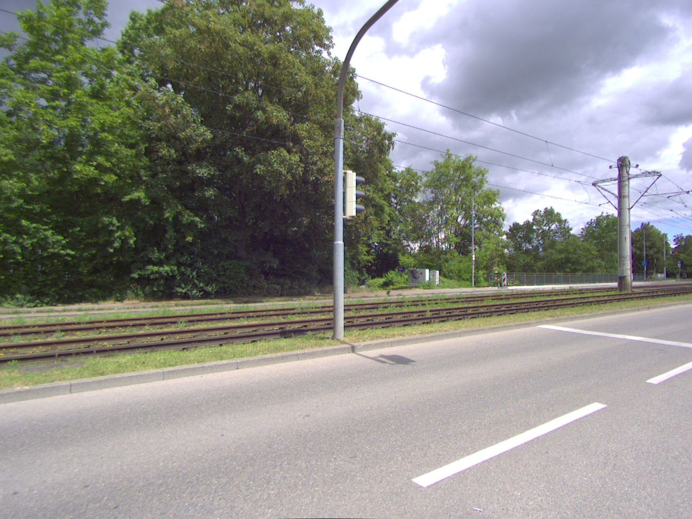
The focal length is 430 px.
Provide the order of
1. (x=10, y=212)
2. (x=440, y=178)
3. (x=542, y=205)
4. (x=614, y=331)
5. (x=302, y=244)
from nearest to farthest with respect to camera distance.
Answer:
1. (x=614, y=331)
2. (x=10, y=212)
3. (x=302, y=244)
4. (x=440, y=178)
5. (x=542, y=205)

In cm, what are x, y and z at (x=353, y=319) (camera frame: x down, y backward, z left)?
(163, -1204, -20)

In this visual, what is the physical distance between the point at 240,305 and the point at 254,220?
7.79m

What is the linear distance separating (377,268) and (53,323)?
40973 mm

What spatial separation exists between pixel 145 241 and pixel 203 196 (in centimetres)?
345

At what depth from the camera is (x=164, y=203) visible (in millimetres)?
18954

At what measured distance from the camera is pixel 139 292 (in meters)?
19.6

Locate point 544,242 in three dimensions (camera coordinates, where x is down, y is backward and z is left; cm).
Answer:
(-240, -6628, -3017)

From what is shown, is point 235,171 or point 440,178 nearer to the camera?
point 235,171

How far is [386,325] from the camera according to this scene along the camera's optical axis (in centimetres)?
921

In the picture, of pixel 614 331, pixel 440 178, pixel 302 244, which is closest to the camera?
pixel 614 331

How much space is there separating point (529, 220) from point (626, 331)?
64.0m

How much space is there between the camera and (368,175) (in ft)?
86.9

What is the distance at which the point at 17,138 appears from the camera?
19.1 meters

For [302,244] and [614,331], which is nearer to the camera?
[614,331]

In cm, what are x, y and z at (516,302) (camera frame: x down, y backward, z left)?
(163, -1703, -669)

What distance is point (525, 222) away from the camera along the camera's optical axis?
71195mm

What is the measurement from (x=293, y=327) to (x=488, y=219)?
36403 mm

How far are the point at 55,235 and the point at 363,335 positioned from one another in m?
15.1

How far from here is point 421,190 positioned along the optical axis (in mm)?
41340

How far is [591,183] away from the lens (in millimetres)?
30097

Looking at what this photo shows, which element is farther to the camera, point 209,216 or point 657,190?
point 657,190

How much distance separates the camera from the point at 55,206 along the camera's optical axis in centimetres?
2105
